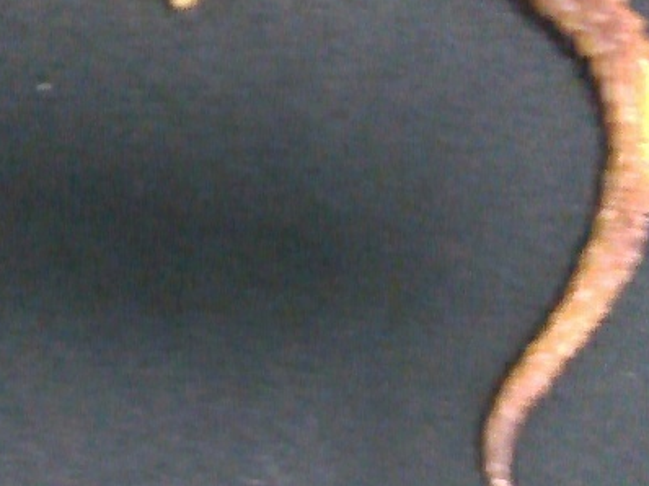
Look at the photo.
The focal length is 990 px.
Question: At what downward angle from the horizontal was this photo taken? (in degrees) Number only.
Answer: 85

